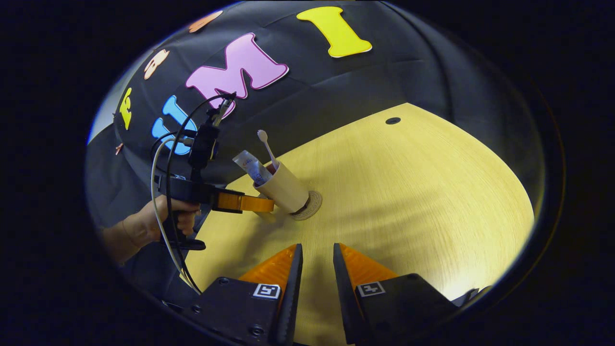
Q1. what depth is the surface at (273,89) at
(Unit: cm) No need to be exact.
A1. The depth is 46 cm.

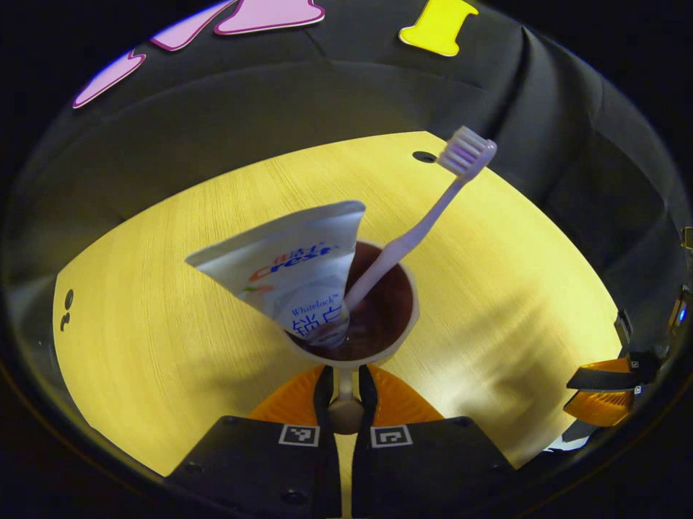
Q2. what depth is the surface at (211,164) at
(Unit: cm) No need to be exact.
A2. The depth is 33 cm.

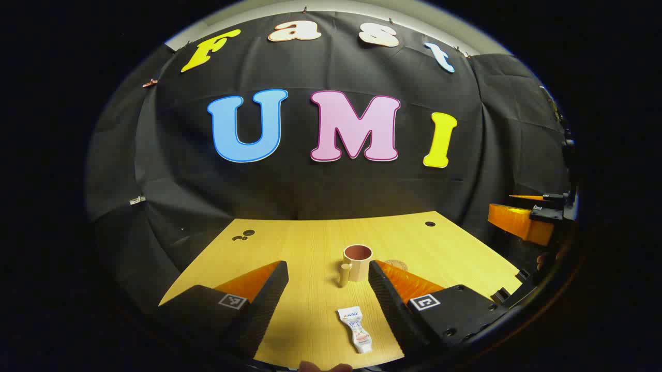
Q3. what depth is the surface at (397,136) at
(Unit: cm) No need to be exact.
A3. The depth is 61 cm.

